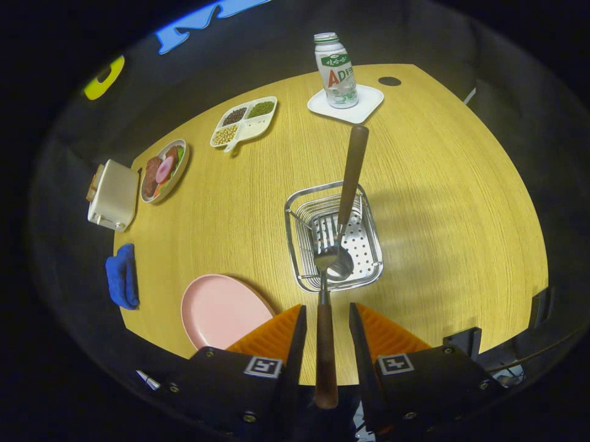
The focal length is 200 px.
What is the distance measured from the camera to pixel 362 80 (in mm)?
347

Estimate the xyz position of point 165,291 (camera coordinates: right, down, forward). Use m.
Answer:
(-0.288, 0.165, 0.341)

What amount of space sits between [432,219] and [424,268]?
7.5 centimetres

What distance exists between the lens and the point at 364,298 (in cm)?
22.1

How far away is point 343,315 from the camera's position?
0.733 feet

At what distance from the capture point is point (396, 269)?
8.54 inches

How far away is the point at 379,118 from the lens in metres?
0.30

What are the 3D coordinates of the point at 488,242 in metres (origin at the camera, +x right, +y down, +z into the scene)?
(0.255, 0.031, 0.175)

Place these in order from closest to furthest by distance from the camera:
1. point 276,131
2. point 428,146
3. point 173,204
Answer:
point 428,146, point 276,131, point 173,204

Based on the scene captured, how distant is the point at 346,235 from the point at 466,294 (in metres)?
0.19

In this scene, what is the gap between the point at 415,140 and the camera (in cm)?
25.9

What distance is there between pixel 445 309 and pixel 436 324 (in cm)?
2.5

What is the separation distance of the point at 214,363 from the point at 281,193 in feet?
0.91

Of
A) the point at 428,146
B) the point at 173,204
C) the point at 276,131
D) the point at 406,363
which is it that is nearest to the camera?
the point at 406,363

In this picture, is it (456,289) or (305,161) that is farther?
(305,161)

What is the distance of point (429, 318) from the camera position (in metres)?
0.18

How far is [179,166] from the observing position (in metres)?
0.40

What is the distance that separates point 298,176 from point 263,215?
8.9 centimetres

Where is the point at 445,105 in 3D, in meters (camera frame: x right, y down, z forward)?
(0.291, -0.286, 0.259)

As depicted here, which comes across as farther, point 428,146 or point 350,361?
point 428,146

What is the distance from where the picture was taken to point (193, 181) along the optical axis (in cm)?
40.1

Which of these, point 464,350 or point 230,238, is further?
point 230,238
